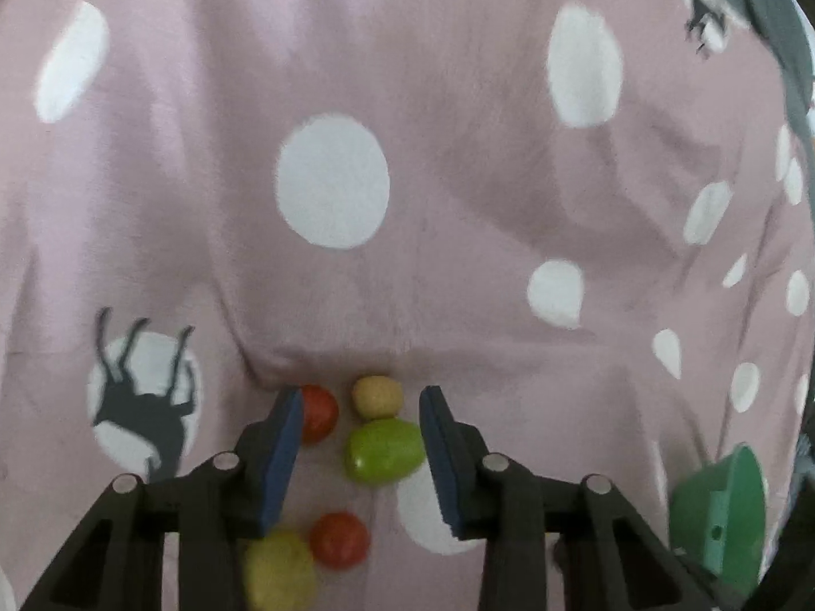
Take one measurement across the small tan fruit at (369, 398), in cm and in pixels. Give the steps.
True size ~ 2.6 cm
Edges: (351, 401), (403, 393)
Size in the image = sqrt((403 - 351)**2 + (401 - 393)**2) = 53 px
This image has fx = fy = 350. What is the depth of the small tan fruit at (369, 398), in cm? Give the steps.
Depth = focal length * true size / size in the image = 350 * 2.6 / 53 = 17.2 cm
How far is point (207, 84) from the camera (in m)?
0.12
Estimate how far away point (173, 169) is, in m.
0.13
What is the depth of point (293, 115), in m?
0.15
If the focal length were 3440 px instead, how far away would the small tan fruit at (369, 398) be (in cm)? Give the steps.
Depth = focal length * true size / size in the image = 3440 * 2.6 / 53 = 168.8 cm
